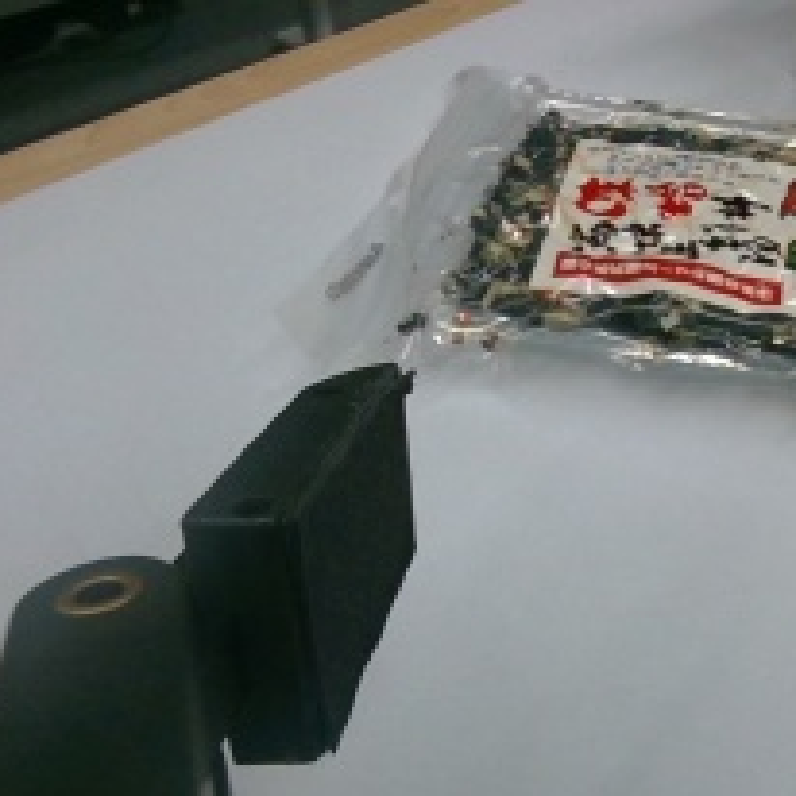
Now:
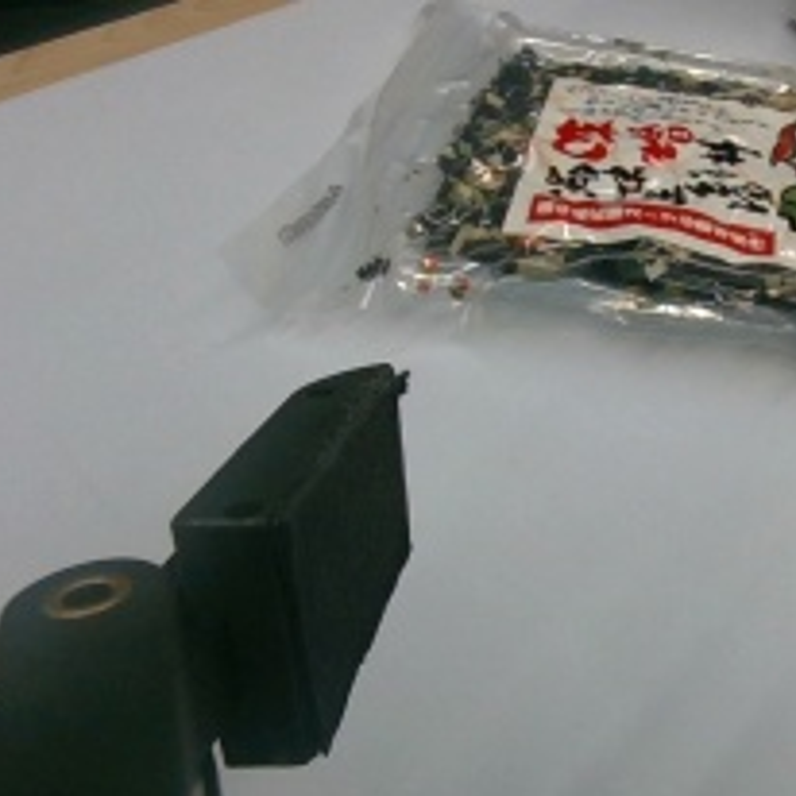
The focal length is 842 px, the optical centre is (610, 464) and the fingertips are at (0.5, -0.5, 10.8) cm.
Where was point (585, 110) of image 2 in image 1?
[606, 169]
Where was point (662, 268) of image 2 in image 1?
[676, 319]
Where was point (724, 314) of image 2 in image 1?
[734, 361]
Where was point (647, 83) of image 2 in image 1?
[664, 141]
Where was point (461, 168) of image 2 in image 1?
[492, 227]
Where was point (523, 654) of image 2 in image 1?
[539, 672]
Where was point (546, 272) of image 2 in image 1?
[570, 324]
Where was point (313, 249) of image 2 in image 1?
[357, 304]
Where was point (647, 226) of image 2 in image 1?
[662, 279]
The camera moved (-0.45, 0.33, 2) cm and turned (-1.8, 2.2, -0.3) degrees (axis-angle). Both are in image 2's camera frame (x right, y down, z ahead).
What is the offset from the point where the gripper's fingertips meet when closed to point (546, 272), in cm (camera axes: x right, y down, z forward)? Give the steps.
In image 1: (570, 324)
Lens distortion: small
Corrected for the turn = (570, 324) rotated by (1.8, -2.2, 0.3) degrees = (538, 296)
Disparity in y = 296 − 272 = 24 px
Pixels from centre = 296 − 464 = -168 px
Depth = (focal length × move down − pixels from centre × move ahead) / disparity = (842 × 0.33 − (-168) × 2) / 24 = (277.86 − (-336)) / 24 = 613.86 / 24 = 25.6 cm
Right of the camera = (x − centre x) × depth / focal length = (546 − 610) × 25.6 / 842 = -1.9 cm
Down from the camera = (y − centre y) × depth / focal length = (272 − 464) × 25.6 / 842 = -5.8 cm
From the fingertips = (right, down, depth) − fingertips = (-1.9, -5.8, 25.6) − (0.5, -0.5, 10.8) = (-2.4, -5.3, 14.8) cm
Between the fingers? no
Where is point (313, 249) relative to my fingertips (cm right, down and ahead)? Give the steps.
In image 1: (357, 304)
Lens distortion: small
Corrected for the turn = (357, 304) rotated by (1.8, -2.2, 0.3) degrees = (320, 273)
Disparity in y = 273 − 249 = 24 px
Pixels from centre = 273 − 464 = -191 px
Depth = (focal length × move down − pixels from centre × move ahead) / disparity = (842 × 0.33 − (-191) × 2) / 24 = (277.86 − (-382)) / 24 = 659.86 / 24 = 27.5 cm
Right of the camera = (x − centre x) × depth / focal length = (313 − 610) × 27.5 / 842 = -9.7 cm
Down from the camera = (y − centre y) × depth / focal length = (249 − 464) × 27.5 / 842 = -7.0 cm
From the fingertips = (right, down, depth) − fingertips = (-9.7, -7.0, 27.5) − (0.5, -0.5, 10.8) = (-10.2, -6.5, 16.7) cm
Between the fingers? no
